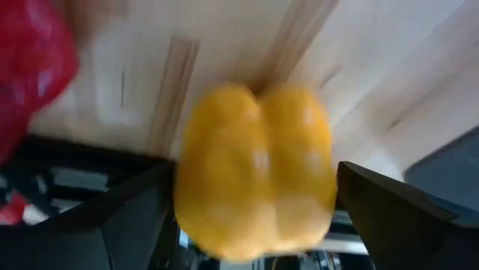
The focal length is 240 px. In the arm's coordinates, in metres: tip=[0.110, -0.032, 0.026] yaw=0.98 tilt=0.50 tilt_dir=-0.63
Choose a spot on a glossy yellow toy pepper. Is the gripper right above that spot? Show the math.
Glossy yellow toy pepper: at (255, 182)
Where the gripper would land: (261, 177)
Gap right in the picture ≈ -0.004 m
Gap up in the picture ≈ 0.021 m, ignoring height (the point only appears below the landing spot because of the viewpoint)
Picture right, in the arm's axes = (cos(yaw), sin(yaw)) = (cos(0.98), sin(0.98)) = (0.557, 0.830)
Picture up, in the arm's axes = (-sin(yaw), cos(yaw)) = (-0.830, 0.557)
Move = gap right · picture right + gap up · picture up = -0.004 · (0.557, 0.830) + 0.021 · (-0.830, 0.557) = (-0.020, 0.008) m
Target = tip + move = (0.110, -0.032) + (-0.020, 0.008) = (0.090, -0.024) m
Distance to move = √((-0.020)² + 0.008²) = 0.022 m
Lined up (within 0.02 m)? 0.022 ≥ 0.02, so no
